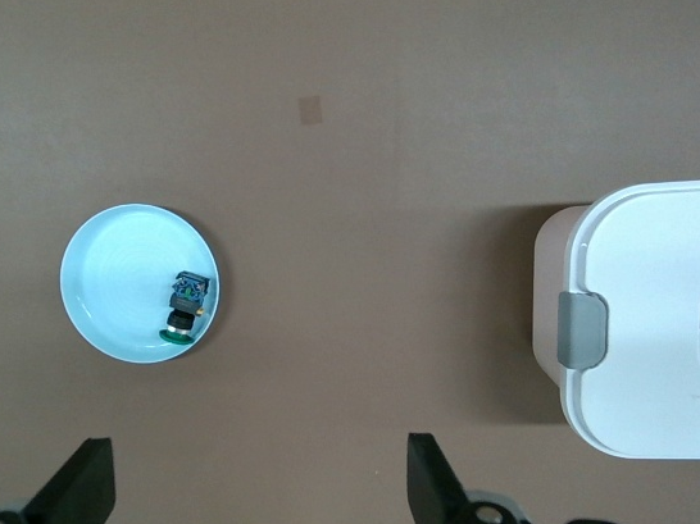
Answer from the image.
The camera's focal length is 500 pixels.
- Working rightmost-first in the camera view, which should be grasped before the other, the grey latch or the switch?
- the grey latch
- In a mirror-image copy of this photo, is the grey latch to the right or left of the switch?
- left
